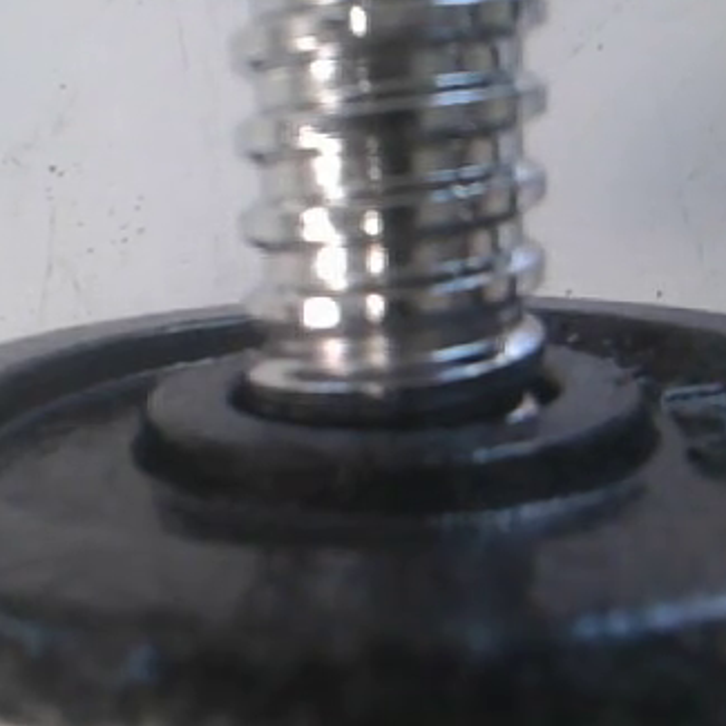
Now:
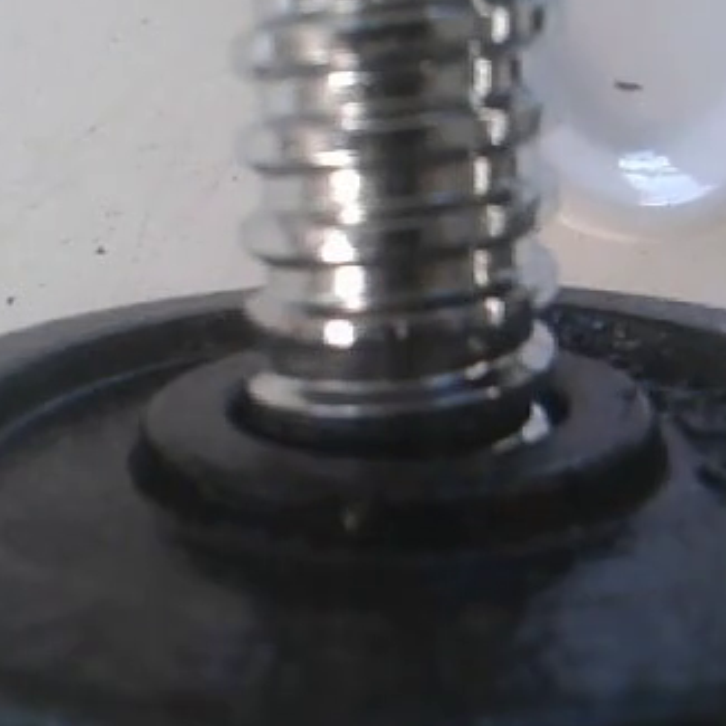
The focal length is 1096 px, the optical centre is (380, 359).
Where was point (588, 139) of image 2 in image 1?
out of view
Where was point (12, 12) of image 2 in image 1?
out of view
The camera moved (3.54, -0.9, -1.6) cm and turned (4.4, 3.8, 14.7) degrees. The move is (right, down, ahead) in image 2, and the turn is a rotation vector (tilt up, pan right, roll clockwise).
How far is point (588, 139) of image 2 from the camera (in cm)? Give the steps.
Match in image 1: out of view, so can't triangulate
Depth ≈ 19.6 cm
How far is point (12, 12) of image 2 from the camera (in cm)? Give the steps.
Match in image 1: out of view, so can't triangulate
Depth ≈ 17.9 cm
